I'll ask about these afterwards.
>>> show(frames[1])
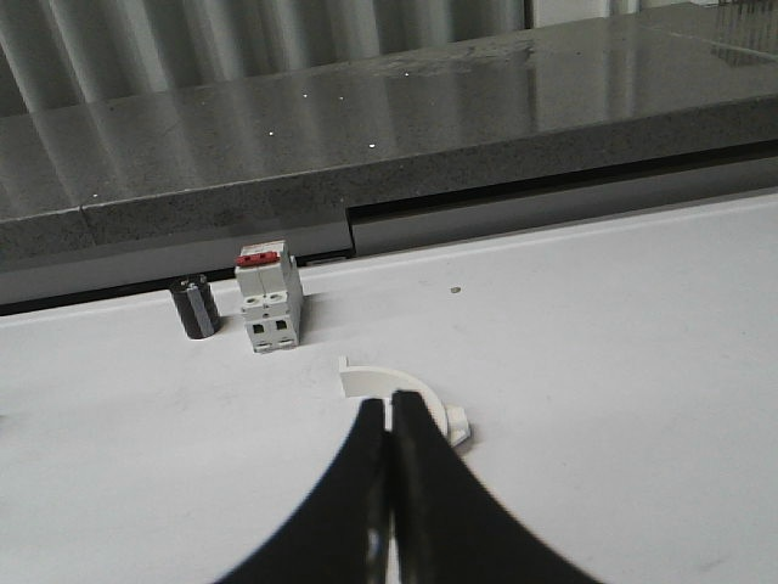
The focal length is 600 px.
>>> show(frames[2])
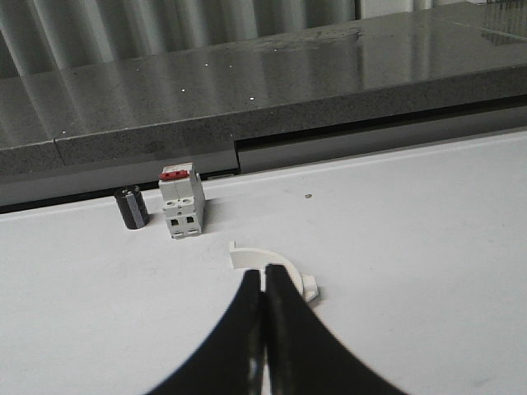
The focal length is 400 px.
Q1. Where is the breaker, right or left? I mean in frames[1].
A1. left

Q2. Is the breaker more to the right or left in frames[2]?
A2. left

